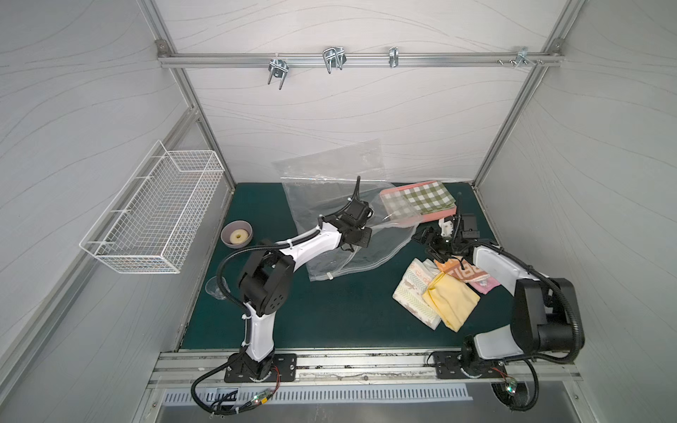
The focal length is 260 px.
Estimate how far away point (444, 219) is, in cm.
89.8
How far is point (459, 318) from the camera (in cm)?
82.6
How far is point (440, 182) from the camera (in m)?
1.215
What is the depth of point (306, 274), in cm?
88.8
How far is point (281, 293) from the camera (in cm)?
51.4
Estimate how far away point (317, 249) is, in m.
0.597
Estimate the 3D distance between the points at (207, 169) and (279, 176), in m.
0.514
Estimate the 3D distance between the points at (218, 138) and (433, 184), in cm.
96.5
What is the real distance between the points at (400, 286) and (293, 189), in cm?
65.5
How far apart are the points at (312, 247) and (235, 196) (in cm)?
76.7
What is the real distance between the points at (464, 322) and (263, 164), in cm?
100.8
